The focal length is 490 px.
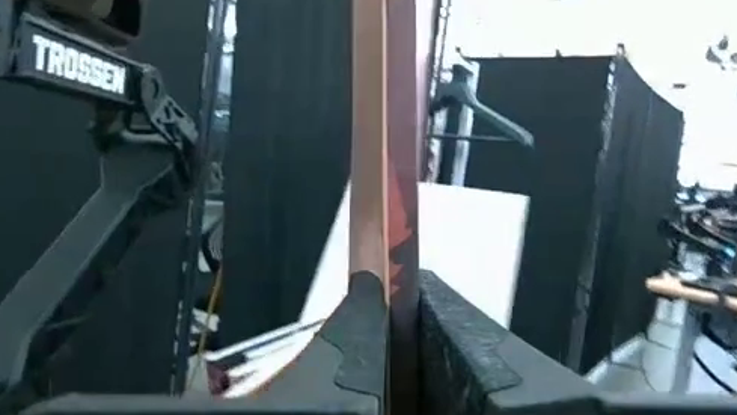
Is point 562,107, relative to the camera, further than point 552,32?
No

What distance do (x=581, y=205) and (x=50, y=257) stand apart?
2534 millimetres

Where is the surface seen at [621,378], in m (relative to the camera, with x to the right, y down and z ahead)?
(1.464, 0.988, 2.879)

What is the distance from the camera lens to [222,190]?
51.02 inches

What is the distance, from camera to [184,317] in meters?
1.244

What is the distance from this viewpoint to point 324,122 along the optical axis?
1.450m

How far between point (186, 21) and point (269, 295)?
0.774 m

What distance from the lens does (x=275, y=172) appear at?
137.5cm

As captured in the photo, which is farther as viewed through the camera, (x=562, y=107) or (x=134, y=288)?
(x=562, y=107)

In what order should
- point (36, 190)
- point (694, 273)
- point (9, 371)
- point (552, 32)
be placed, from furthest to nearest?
point (552, 32) → point (694, 273) → point (36, 190) → point (9, 371)

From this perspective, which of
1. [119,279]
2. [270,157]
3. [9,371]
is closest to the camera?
[9,371]

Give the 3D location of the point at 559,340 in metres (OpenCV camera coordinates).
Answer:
(1.003, 0.698, 2.605)

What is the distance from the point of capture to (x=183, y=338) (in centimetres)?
124.7

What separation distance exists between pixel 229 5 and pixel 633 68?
2211 mm

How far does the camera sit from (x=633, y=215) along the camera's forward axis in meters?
2.964

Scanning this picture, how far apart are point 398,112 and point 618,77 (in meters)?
2.723

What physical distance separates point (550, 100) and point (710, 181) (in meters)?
2.245

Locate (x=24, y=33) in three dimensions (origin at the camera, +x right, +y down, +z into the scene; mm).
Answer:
(-189, -95, 256)

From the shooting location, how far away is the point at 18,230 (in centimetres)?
93.9

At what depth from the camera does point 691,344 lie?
2315 mm

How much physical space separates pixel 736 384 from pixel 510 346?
9.601 ft

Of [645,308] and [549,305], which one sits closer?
[549,305]

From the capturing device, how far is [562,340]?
8.523 ft
